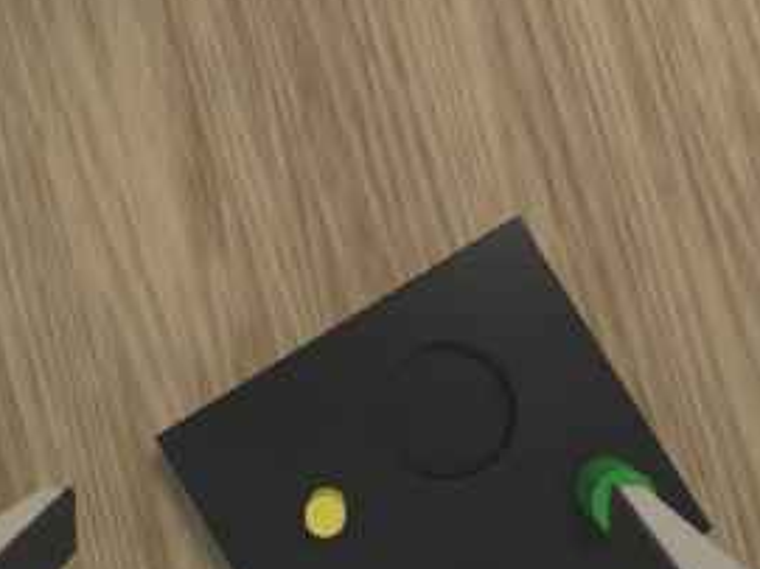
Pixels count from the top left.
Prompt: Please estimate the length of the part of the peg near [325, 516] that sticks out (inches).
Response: Approximately 0.3 inches.

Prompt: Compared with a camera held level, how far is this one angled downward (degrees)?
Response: Approximately 88°.

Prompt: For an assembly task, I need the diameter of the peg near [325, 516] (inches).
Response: Approximately 0.5 inches.

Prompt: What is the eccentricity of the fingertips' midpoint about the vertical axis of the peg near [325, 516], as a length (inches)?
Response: Approximately 0.8 inches.

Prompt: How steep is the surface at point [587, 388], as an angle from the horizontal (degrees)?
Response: Approximately 0°.

